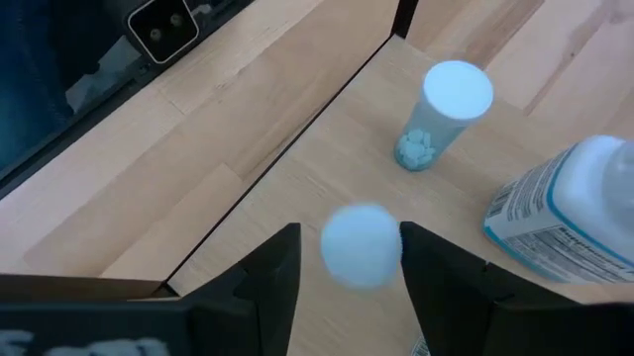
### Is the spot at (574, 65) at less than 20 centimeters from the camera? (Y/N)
N.

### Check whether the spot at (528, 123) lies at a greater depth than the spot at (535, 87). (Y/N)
N.

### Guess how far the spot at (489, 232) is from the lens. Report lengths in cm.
Close to 15.8 centimeters.

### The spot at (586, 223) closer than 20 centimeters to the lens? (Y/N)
Y.

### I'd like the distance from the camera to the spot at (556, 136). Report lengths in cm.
About 18.2 centimeters from the camera.

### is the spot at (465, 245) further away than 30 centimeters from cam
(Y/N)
N.

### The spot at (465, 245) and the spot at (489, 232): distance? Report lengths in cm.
1.3 centimeters or so.

